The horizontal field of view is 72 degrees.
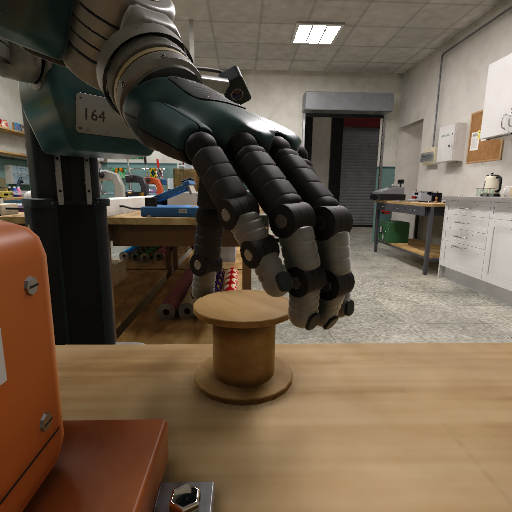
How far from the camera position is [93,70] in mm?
252

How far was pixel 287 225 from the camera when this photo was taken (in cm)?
15.1

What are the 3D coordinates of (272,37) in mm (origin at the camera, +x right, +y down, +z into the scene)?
(225, -2980, 4775)

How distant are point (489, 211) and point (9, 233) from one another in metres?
3.752

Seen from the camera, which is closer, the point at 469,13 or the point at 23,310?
the point at 23,310

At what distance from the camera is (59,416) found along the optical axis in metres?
0.122

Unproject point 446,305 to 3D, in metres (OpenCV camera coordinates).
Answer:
(1.623, 0.422, 2.982)

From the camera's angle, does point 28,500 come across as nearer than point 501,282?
Yes

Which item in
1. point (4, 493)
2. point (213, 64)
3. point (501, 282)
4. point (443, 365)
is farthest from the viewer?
point (213, 64)

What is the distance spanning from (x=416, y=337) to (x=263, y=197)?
2468 millimetres

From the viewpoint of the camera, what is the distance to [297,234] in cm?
15.0

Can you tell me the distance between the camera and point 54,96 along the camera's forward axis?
504 millimetres

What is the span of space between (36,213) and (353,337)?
6.720 feet

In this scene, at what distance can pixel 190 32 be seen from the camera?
431.1 cm

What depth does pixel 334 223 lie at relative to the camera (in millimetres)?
156

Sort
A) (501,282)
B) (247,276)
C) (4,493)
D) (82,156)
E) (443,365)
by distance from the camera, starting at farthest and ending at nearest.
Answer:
(501,282) > (247,276) > (82,156) > (443,365) > (4,493)

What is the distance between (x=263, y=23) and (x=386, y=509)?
5.201 m

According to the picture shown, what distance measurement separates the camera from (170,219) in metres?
1.513

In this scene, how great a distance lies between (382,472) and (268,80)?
671.9 centimetres

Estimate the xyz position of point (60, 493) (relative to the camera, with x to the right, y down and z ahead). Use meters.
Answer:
(-0.065, 0.079, 0.116)

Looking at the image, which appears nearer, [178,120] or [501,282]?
[178,120]

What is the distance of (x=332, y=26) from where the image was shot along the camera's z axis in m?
4.365

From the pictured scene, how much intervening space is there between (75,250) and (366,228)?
9.184m
